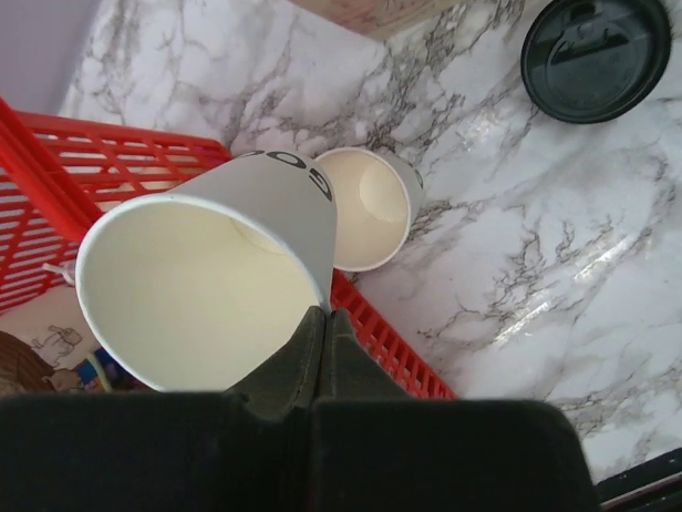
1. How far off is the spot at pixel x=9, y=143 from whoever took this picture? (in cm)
23.4 centimetres
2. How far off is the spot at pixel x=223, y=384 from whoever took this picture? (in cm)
17.0 centimetres
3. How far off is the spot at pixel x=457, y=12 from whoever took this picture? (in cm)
34.4 centimetres
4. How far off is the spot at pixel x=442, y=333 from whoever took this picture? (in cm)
42.9 centimetres
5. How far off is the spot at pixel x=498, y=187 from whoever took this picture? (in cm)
37.0 centimetres
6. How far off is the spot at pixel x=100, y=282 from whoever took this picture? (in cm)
14.7 centimetres
